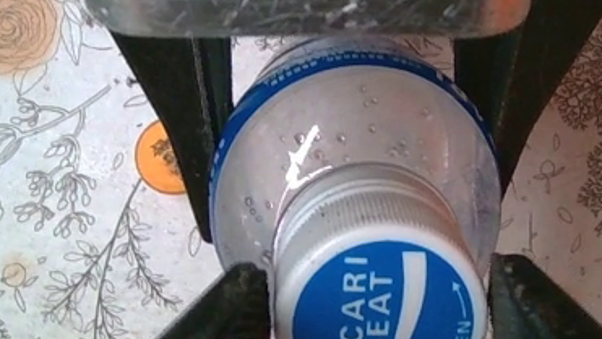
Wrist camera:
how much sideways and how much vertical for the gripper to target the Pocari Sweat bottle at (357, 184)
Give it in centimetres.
In the plane at right angles to the fingers, the tool must move to align with the Pocari Sweat bottle at (357, 184) by 0.3 cm left and 1.2 cm up.

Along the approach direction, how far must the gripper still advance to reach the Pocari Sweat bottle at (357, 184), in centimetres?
To be level with the Pocari Sweat bottle at (357, 184), the gripper must still advance 1.0 cm.

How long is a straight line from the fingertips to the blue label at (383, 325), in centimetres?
Right now, the blue label at (383, 325) is 0.8 cm from the gripper tips.

